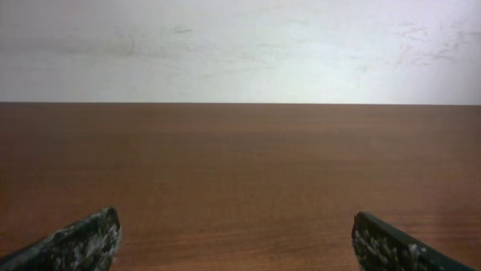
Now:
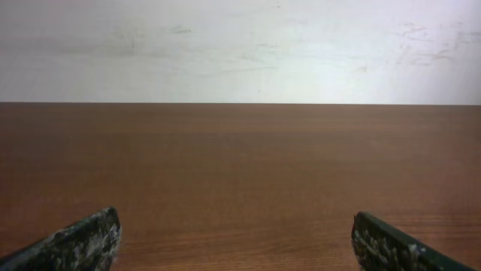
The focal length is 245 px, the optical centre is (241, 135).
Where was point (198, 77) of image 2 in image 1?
[199, 77]
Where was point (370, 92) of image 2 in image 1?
[370, 92]
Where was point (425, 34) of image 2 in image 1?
[426, 34]
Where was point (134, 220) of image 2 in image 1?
[135, 220]
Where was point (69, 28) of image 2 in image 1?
[70, 28]
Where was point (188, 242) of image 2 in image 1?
[188, 242]
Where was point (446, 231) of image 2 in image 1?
[445, 231]
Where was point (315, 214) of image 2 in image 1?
[315, 214]
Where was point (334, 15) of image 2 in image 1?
[335, 15]
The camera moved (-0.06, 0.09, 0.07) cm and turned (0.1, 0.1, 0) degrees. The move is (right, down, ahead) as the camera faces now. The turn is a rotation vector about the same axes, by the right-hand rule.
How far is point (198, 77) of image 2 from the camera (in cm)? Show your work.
Same point in image 1: (199, 77)
Lens distortion: small
Without the rotation = (199, 77) rotated by (-0.1, -0.1, 0) degrees = (199, 77)
Parallax in x = 199 - 198 = 1 px, too small to triangulate
Depth ≈ 59.4 cm
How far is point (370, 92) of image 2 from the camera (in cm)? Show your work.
Same point in image 1: (370, 92)
Lens distortion: small
Without the rotation = (370, 92) rotated by (-0.1, -0.1, 0) degrees = (369, 92)
Parallax in x = 369 - 370 = -1 px, too small to triangulate
Depth ≈ 65.7 cm
